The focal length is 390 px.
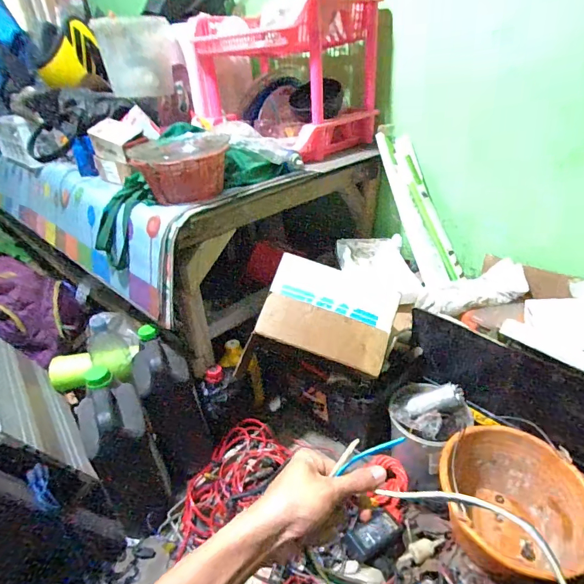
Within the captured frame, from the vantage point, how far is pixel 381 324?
799 millimetres

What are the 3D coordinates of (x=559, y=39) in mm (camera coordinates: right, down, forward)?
(514, -484, 750)

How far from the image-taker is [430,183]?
42.06 inches

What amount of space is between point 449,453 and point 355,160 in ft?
2.421

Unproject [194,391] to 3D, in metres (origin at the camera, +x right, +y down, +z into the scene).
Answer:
(-0.227, 0.232, 0.909)

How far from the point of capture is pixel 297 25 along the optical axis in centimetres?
87.3

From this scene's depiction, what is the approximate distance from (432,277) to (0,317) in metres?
1.168

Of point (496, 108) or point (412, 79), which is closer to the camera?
point (496, 108)

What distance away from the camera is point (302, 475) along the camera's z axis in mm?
363

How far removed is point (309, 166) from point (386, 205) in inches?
14.95

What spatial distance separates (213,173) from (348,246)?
1.672 ft

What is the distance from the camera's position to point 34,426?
717 millimetres

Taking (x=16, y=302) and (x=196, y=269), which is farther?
(x=16, y=302)

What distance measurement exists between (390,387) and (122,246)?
27.09 inches

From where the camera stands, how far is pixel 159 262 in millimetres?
785

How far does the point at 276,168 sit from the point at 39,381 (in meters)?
0.747

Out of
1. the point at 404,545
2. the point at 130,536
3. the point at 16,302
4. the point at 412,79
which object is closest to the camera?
the point at 404,545

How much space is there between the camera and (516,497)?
78.9 centimetres

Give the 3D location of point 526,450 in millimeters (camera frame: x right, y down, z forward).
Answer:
(461, 312, 767)

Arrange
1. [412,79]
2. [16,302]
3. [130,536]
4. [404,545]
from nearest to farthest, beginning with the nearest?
[404,545] → [130,536] → [412,79] → [16,302]

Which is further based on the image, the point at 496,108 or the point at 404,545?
the point at 496,108

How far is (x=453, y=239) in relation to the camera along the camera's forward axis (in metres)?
1.113

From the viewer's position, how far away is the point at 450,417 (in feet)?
2.759
